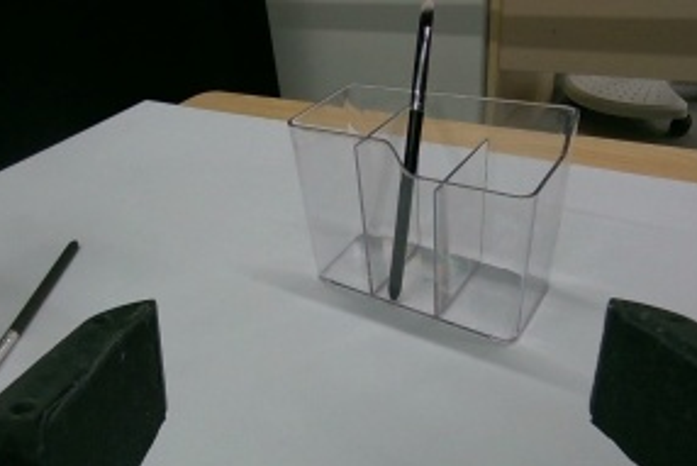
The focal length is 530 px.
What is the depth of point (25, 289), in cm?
36.8
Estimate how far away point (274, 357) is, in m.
0.284
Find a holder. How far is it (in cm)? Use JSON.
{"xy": [491, 176], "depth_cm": 27.9}
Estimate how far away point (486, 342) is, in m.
0.271
